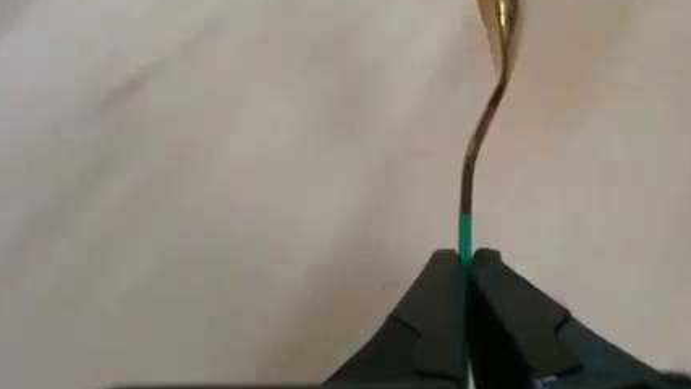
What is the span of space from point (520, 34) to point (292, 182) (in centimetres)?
7.9

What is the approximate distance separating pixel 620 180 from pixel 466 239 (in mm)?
53

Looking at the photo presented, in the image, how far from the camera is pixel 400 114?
140 millimetres

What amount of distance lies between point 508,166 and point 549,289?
3.6cm

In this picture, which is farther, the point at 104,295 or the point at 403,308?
the point at 104,295

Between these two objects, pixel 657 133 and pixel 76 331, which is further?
pixel 657 133

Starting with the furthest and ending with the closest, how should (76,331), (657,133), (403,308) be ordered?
1. (657,133)
2. (76,331)
3. (403,308)

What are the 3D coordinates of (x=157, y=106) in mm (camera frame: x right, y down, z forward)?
(-45, -21, 132)

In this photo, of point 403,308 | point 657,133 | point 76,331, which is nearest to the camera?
point 403,308

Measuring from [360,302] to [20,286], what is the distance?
0.08m

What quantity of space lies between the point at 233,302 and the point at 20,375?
0.05 m

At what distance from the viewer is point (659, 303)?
0.474ft

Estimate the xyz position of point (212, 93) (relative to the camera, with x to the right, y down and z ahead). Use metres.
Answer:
(-0.032, -0.025, 0.134)

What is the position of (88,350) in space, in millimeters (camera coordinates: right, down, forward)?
(-57, 35, 124)

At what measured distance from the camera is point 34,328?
0.12 metres

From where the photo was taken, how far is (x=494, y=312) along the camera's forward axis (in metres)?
0.07

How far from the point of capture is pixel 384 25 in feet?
0.47

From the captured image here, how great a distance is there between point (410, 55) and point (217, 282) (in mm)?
77

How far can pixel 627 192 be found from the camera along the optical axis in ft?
0.48

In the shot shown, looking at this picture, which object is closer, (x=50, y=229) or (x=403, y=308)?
(x=403, y=308)

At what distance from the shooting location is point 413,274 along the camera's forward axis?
13.6 cm

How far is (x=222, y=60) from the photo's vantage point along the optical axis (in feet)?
0.45

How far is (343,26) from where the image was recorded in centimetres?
14.1
